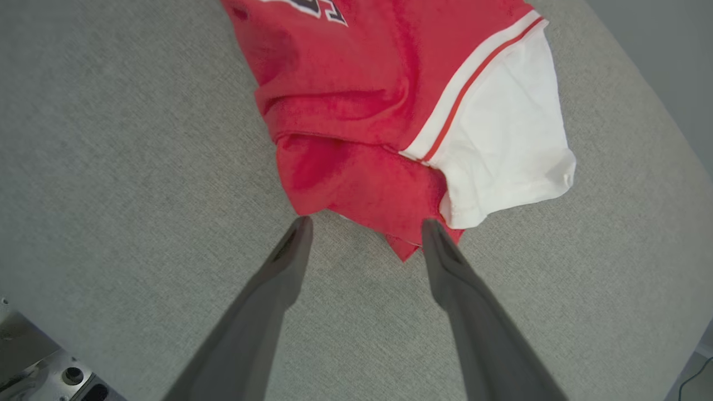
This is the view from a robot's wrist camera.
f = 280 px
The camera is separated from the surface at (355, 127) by 13.6 cm.
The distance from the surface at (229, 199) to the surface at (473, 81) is 16.4 cm.
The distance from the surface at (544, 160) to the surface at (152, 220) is 26.3 cm.
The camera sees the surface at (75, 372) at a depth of 17.1 cm.
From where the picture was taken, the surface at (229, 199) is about 16.9 cm away.
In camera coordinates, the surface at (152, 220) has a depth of 16.5 cm.
